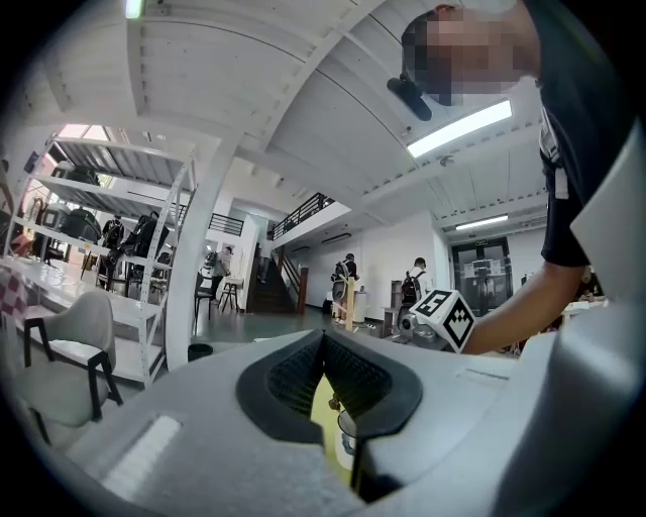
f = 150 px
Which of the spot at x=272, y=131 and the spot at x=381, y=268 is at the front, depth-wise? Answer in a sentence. Checking the spot at x=272, y=131 against the spot at x=381, y=268, the one with less depth is the spot at x=272, y=131.
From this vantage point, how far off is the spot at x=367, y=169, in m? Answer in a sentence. The range from the camera to the spot at x=367, y=169 is 2.30 meters.
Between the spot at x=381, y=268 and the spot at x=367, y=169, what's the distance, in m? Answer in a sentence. The distance from the spot at x=381, y=268 to the spot at x=367, y=169 is 2.46 meters.
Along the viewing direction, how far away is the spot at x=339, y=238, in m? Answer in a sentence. The photo places the spot at x=339, y=238 at a depth of 4.85 meters.
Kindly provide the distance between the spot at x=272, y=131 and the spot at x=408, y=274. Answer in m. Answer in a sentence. The distance from the spot at x=272, y=131 to the spot at x=408, y=274 is 3.15 meters.
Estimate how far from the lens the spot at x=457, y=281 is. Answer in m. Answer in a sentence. The camera sees the spot at x=457, y=281 at a depth of 4.28 meters.
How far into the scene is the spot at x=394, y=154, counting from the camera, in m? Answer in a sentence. Seen from the camera, the spot at x=394, y=154 lies at a depth of 1.93 meters.
